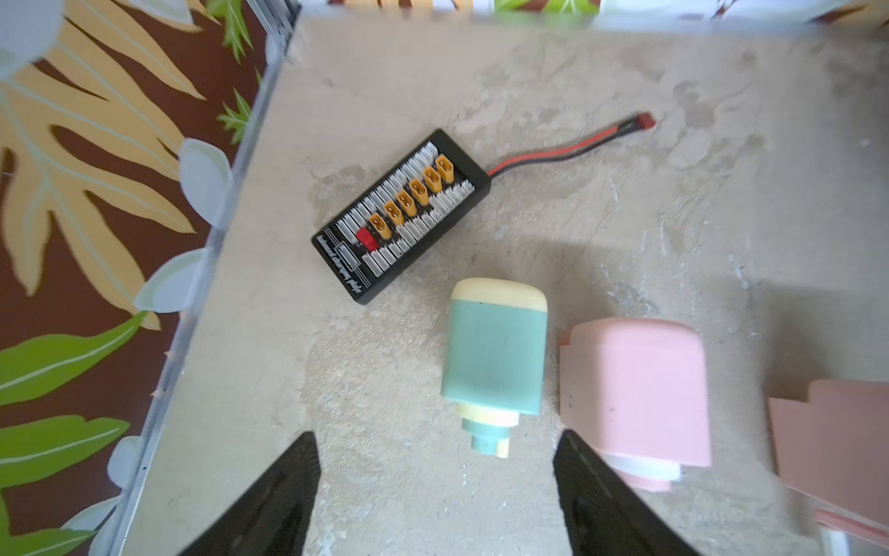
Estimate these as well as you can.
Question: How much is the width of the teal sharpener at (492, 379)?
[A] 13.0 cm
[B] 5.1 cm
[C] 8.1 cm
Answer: [B] 5.1 cm

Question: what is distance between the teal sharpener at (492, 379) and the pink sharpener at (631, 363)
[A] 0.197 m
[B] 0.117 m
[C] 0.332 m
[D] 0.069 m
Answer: [D] 0.069 m

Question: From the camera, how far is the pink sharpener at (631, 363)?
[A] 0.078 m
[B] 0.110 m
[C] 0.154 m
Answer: [C] 0.154 m

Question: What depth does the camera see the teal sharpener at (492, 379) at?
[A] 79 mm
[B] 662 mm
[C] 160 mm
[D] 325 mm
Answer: [C] 160 mm

